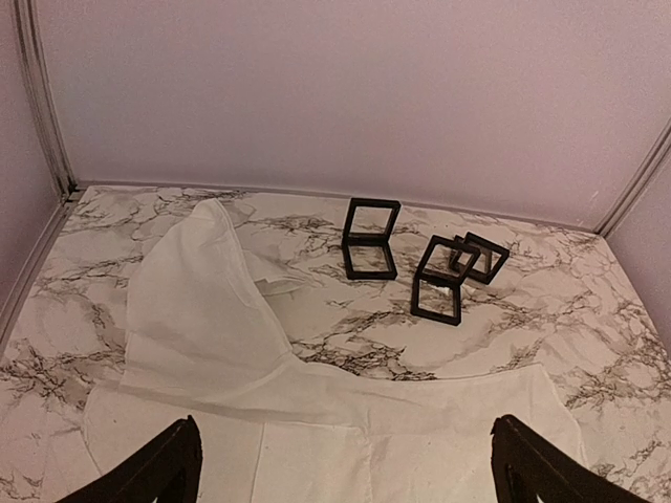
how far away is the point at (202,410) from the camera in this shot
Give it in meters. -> approximately 0.320 meters
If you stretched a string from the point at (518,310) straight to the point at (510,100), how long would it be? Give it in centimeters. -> approximately 33.8 centimeters
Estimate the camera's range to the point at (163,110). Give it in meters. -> approximately 0.464 meters
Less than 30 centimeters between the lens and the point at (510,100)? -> no
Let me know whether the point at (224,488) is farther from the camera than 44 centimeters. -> no
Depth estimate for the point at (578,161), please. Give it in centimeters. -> approximately 58.6 centimeters
